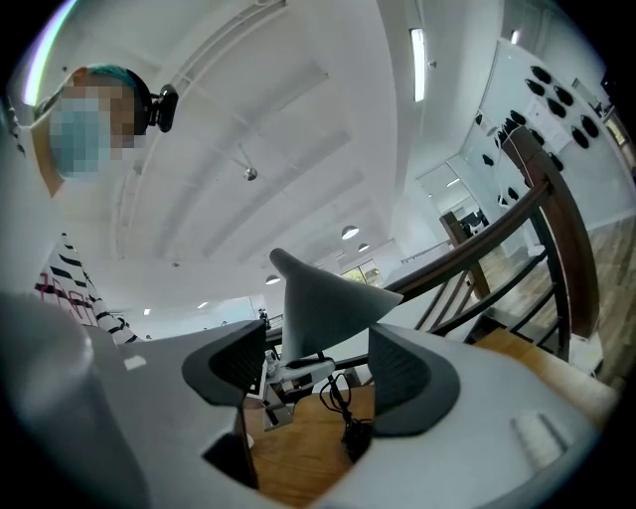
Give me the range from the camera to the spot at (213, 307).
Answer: 596 cm.
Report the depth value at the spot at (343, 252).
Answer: 713 cm.
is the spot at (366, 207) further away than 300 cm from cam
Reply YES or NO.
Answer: YES.
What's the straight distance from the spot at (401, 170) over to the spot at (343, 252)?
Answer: 522 cm.
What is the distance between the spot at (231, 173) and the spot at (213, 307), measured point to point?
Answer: 615 cm.
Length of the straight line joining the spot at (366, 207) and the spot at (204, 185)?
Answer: 533 cm.
